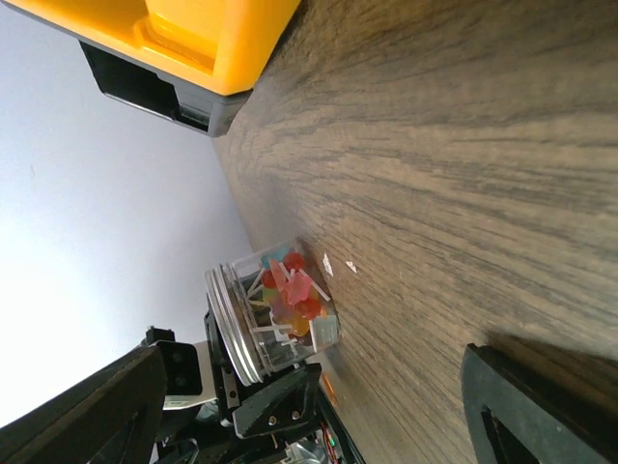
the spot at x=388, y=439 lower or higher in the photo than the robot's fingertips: lower
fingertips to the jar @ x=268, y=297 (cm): 14.6
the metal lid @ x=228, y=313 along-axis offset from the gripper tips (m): 0.113
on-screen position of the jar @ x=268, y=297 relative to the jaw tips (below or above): above
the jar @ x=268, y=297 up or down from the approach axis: down
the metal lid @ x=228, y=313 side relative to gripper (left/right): left
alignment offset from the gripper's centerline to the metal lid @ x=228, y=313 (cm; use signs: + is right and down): (-5.1, 6.9)
